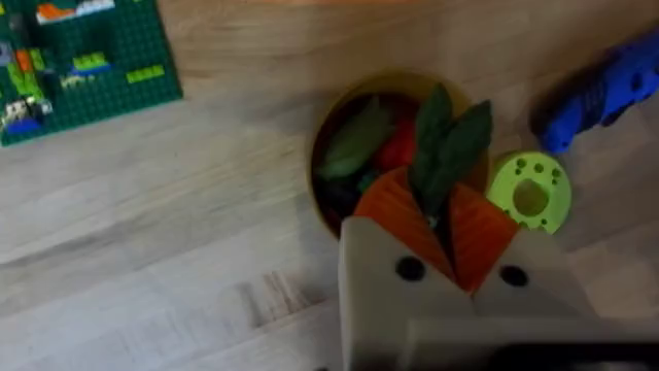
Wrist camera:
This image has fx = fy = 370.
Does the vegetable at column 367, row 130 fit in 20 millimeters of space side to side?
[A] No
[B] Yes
A

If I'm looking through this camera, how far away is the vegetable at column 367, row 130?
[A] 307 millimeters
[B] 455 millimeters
A

